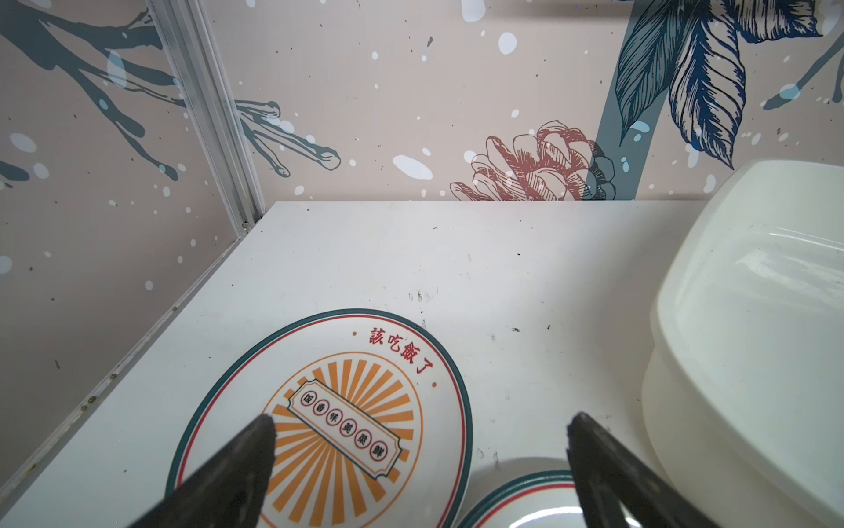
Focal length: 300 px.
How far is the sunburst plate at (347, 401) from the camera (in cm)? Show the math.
Physical size ≈ 19.2 cm
Opposite edges: (191, 419), (470, 417)
Apparent size = √((470 - 191)² + (419 - 417)²) = 279 px
Depth = focal length · physical size / apparent size = 300 · 19.2 / 279 = 20.6 cm
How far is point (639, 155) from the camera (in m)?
0.459
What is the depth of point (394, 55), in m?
0.394
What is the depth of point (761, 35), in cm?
38.2
